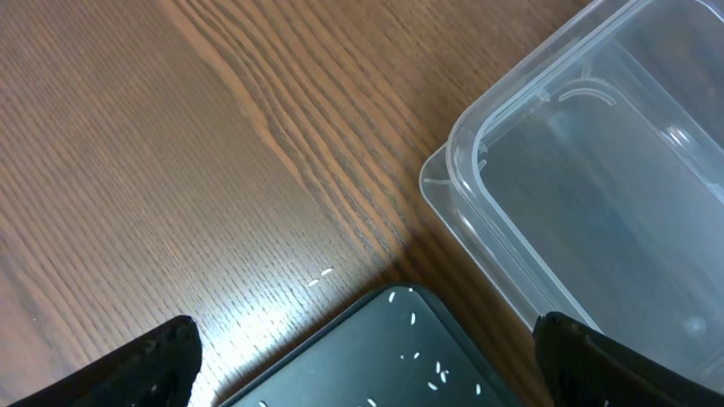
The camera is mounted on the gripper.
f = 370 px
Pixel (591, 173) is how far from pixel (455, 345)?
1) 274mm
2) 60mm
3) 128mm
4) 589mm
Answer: 3
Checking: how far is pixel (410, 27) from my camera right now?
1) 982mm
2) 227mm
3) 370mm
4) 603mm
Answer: 2
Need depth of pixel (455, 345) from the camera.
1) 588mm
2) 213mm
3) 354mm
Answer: 2
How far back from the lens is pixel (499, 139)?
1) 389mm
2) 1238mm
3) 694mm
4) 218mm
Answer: 4
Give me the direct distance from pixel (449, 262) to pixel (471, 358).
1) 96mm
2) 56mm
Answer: 2
